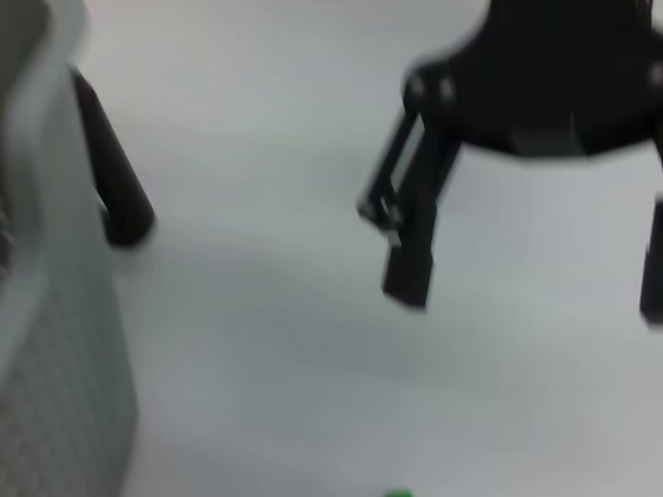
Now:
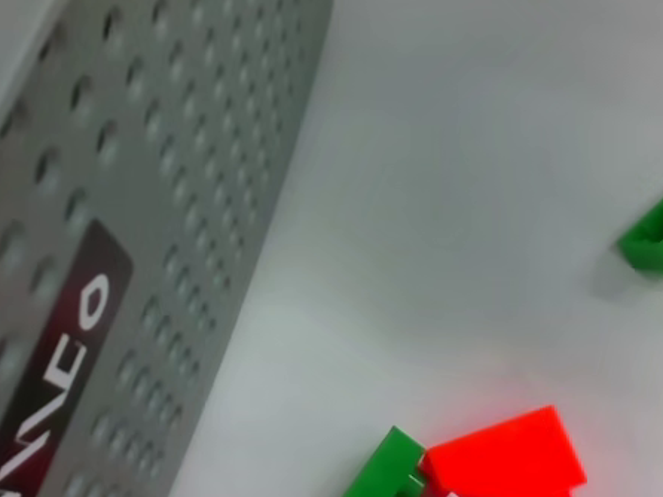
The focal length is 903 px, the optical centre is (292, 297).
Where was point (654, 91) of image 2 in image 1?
[355, 445]
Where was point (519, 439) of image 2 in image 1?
out of view
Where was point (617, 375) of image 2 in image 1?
out of view
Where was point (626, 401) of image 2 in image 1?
out of view
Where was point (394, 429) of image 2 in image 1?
out of view
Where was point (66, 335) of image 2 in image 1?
out of view
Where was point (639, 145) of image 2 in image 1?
[349, 482]
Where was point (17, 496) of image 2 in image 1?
out of view
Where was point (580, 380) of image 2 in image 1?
out of view
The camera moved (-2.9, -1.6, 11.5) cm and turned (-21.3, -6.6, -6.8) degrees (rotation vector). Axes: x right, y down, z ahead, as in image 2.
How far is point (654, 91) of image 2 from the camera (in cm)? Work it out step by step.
In image 1: (355, 445)
Lens distortion: small
With the camera's turn undone = (355, 445) rotated by (21.3, 6.6, 6.8) degrees = (465, 118)
Parallax in x = 465 − 654 = -189 px
Pixels from centre = 465 − 292 = 173 px
Depth = (focal length × move right − pixels from centre × move ahead) ÷ parallax = (903 × (-2.9) − 173 × 11.5) ÷ (-189) = (-2618.7 − 1989.5) ÷ (-189) = -4608.2 ÷ (-189) = 24.4 cm
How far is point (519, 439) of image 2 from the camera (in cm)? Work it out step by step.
In image 1: out of view, so can't triangulate
Depth by eye ≈ 20.6 cm
